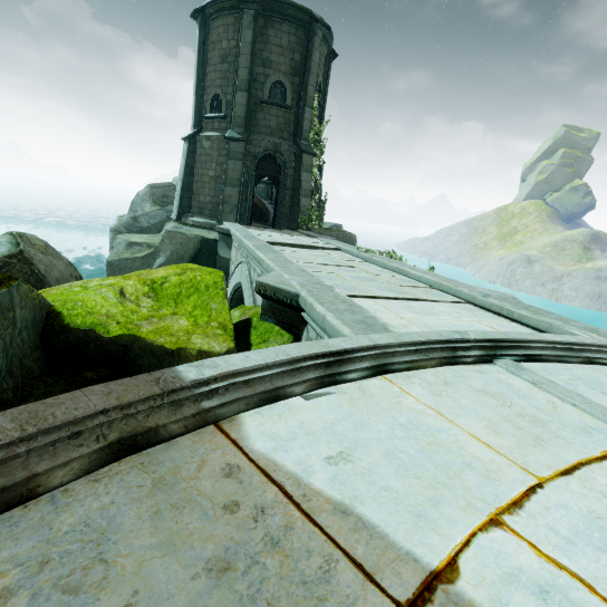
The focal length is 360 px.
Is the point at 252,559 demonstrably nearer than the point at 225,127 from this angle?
Yes

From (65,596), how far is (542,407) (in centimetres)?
313

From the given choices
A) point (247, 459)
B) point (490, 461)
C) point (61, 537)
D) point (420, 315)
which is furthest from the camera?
point (420, 315)

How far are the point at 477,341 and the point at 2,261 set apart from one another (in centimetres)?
663

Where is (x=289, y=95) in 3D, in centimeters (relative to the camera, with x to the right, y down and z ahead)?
(-66, -983, 1632)

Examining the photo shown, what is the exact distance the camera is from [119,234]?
17426 millimetres

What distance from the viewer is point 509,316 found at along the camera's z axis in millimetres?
5860

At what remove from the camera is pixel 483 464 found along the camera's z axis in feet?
6.86

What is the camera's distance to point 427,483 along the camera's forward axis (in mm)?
1880

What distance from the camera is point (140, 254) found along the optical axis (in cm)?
1533

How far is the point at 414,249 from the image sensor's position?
235 ft

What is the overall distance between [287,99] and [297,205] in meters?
4.90

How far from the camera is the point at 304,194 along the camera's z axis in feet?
57.2

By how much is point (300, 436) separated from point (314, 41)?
18.8 meters

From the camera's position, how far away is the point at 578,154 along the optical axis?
60770mm

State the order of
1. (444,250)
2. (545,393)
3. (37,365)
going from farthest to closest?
(444,250) → (37,365) → (545,393)

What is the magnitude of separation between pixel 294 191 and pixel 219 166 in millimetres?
3769

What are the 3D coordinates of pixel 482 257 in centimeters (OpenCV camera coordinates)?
(2799, -741, 5600)

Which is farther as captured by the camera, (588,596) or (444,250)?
(444,250)

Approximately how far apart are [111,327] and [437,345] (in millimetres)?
3497

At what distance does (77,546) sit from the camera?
1318 millimetres

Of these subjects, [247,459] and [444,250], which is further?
[444,250]

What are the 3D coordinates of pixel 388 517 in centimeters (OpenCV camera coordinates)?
(38, 94, 164)
